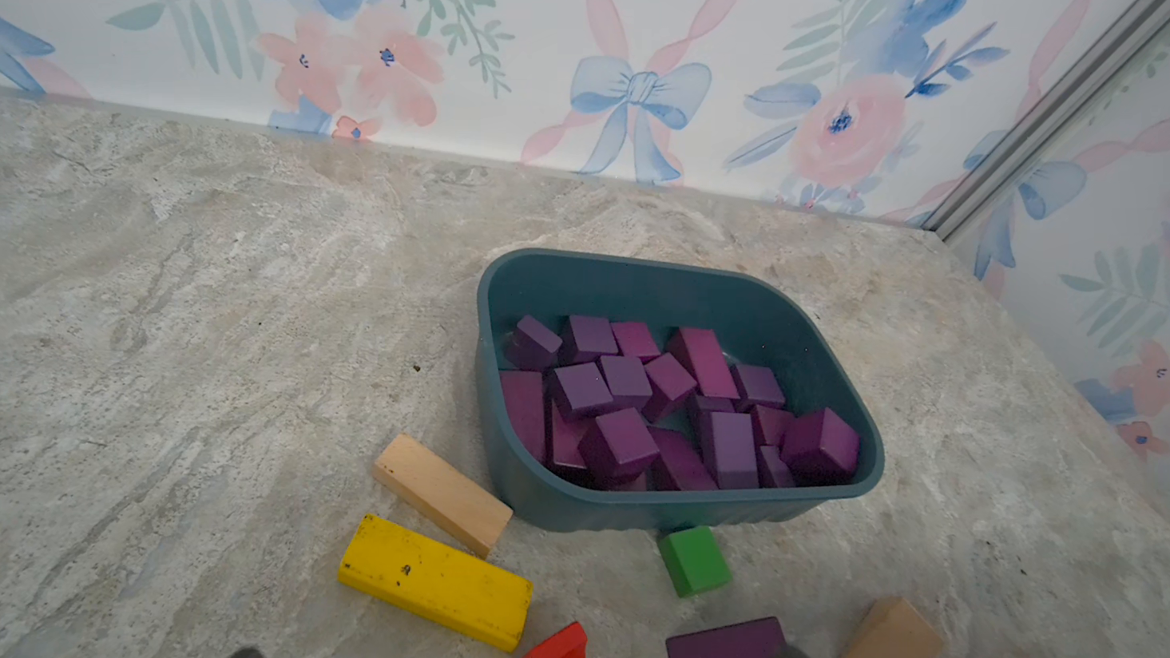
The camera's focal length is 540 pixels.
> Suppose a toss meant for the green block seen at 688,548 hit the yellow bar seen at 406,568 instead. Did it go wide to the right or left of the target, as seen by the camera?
left
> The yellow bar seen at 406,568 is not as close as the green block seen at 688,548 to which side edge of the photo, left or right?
right
